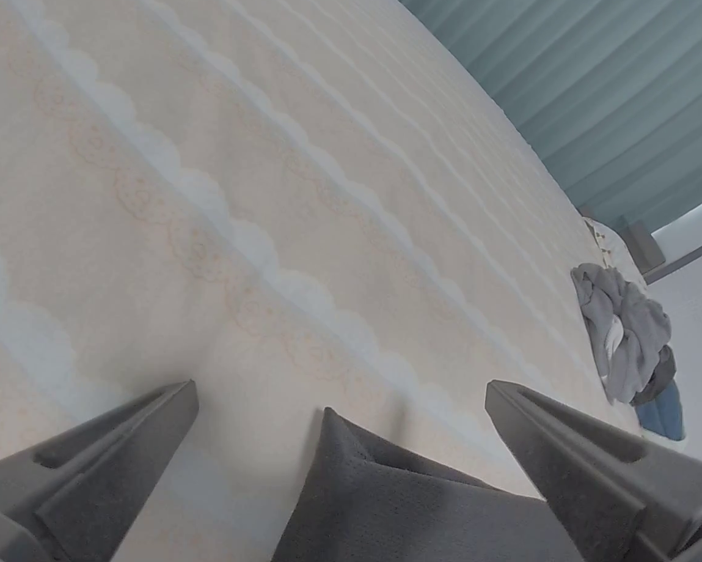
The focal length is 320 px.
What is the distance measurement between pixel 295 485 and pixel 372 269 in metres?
0.10

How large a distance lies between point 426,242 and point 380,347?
8.9 cm

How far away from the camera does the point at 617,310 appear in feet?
1.44

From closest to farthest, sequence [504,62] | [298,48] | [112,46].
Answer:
[112,46] → [298,48] → [504,62]

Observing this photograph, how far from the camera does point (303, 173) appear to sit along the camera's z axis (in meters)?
0.15

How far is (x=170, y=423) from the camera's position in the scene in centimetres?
7.4

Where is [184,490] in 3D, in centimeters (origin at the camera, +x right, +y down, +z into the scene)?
(-4.5, 6.0, 7.4)

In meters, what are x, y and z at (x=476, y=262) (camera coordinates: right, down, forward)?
(0.100, -0.013, 0.243)

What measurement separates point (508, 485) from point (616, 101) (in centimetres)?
162.5

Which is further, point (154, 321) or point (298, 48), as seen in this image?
point (298, 48)

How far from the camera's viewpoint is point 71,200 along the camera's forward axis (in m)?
0.08

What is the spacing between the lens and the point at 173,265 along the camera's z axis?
0.10 metres

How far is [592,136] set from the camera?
3.767 feet

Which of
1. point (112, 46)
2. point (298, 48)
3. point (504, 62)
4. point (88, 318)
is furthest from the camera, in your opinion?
point (504, 62)

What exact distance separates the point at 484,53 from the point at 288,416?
5.040ft

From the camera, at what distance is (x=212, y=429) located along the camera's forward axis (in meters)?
0.09

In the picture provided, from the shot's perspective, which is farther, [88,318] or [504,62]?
[504,62]

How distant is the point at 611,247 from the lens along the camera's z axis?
993 mm

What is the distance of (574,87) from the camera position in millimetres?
1047

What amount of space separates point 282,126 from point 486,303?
0.602 ft

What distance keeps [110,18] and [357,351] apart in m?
0.21

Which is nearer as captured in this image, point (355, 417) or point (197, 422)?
point (197, 422)

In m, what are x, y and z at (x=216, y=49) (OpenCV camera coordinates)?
(-0.080, -0.136, 0.149)
